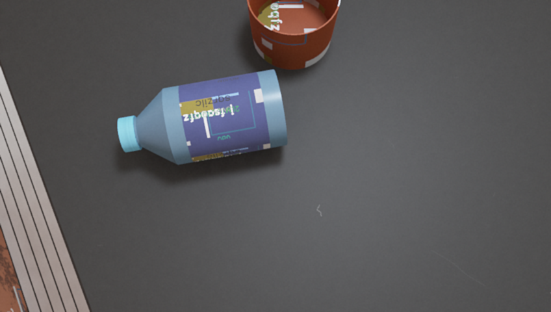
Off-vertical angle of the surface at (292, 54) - 2°
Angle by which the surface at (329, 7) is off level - 88°
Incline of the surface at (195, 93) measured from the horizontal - 22°
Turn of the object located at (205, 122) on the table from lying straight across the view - 11°
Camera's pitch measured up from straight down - 18°
